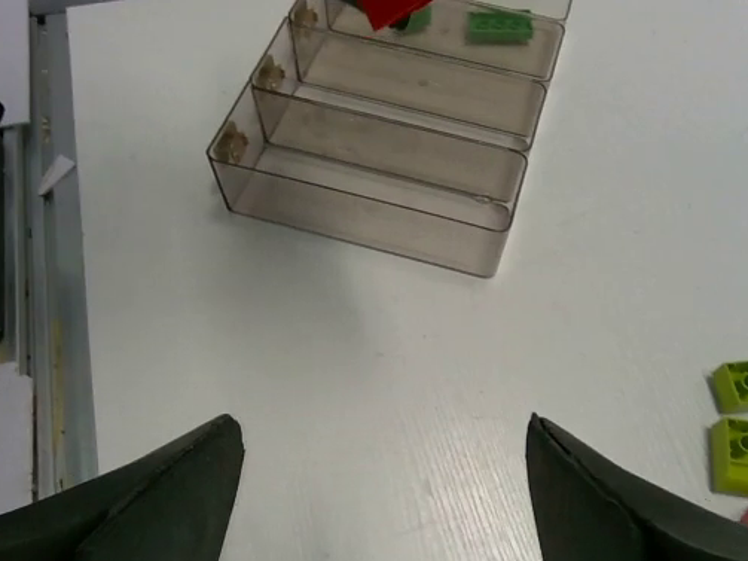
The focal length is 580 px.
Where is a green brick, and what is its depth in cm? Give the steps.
Position in the image: (497, 23)
Edge pixels: (467, 27), (533, 27)
Apparent size = 533 - 467 = 66 px
True size ≈ 6.4 cm
Distance from the camera = focal length · true size / apparent size = 580 · 6.4 / 66 = 56.2 cm
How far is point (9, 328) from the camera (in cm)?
42.8
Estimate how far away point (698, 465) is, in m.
0.40
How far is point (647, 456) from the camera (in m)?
0.41
